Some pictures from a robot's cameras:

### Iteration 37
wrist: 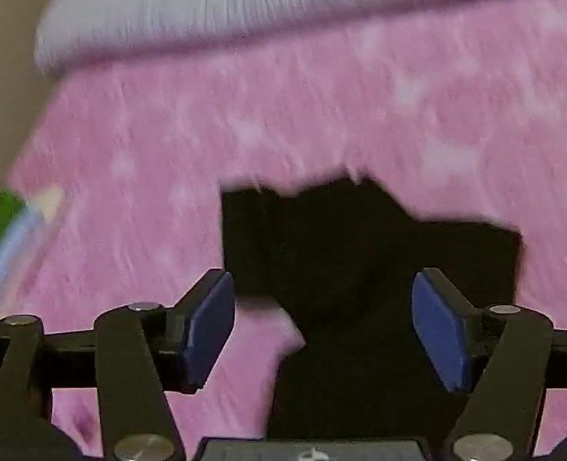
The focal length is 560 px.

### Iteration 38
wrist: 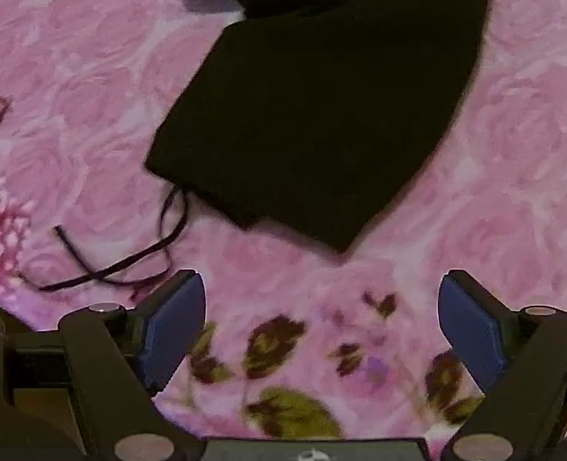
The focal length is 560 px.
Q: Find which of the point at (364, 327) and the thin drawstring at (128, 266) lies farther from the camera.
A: The thin drawstring at (128, 266) is further away.
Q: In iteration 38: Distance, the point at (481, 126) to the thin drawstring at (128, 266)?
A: It comes to 0.36m.
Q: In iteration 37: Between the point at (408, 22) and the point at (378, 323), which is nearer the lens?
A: The point at (378, 323) is closer.
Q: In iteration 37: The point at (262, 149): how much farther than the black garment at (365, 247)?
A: I'd say 0.20m.
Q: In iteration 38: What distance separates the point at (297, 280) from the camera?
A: Roughly 0.50m from the viewpoint.
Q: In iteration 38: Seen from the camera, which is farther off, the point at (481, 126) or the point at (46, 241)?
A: The point at (46, 241), it's more distant.
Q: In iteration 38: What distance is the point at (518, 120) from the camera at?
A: About 0.50m from the camera.
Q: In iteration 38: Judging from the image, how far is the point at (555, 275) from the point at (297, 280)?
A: Estimated: 0.22m.
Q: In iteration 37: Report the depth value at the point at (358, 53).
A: Roughly 0.93m from the viewpoint.
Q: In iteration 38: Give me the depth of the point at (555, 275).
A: Looks like 0.44m.
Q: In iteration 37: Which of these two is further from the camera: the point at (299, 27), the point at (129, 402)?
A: The more distant is the point at (299, 27).
